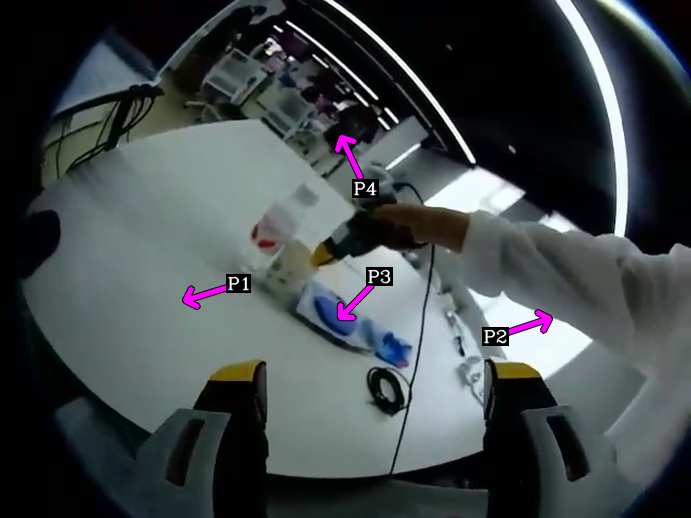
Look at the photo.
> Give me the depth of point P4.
2.41 m
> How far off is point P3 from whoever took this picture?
0.47 m
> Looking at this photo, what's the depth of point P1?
0.22 m
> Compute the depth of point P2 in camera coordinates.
1.86 m
